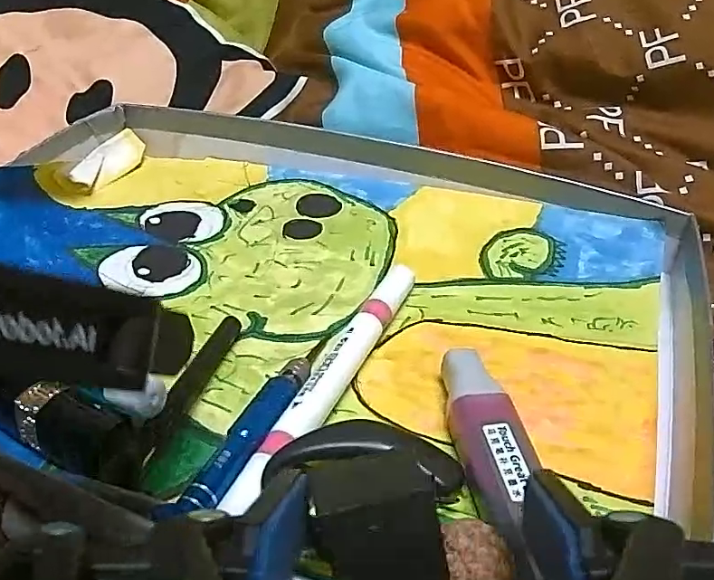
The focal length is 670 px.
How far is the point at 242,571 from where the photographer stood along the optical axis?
9.2 centimetres

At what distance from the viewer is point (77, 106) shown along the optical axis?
0.610 meters

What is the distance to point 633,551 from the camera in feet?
0.270

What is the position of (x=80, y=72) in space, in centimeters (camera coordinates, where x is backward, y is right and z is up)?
(-61.9, -27.7, 21.8)

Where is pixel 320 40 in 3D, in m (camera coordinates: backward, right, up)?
(-0.669, -0.040, 0.256)

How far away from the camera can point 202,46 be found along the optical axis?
2.153ft

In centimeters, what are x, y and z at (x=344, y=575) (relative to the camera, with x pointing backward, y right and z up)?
(-13.7, -0.3, -6.0)

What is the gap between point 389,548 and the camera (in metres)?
0.138

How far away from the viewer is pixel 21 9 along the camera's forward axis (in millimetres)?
625

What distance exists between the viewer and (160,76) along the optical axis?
63.7 centimetres

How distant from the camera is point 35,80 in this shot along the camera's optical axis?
1.987 ft

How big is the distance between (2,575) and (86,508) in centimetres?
9.2

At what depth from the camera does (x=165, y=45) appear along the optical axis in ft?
2.122
